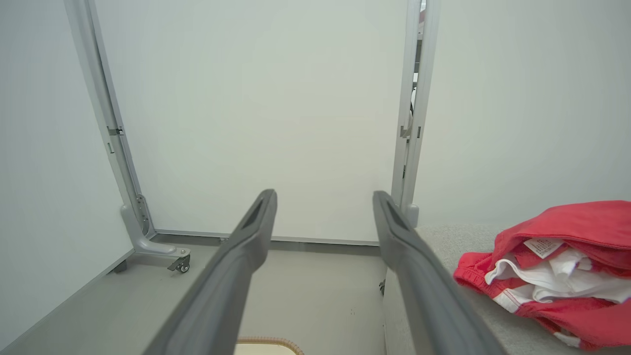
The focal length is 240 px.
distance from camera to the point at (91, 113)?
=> Looks like 27.3 inches.
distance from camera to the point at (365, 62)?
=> Looks like 27.2 inches.
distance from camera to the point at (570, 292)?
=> Looks like 9.3 inches.
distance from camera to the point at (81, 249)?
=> Looks like 26.5 inches.
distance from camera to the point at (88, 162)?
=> Looks like 27.3 inches.
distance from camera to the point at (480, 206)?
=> Looks like 30.6 inches.
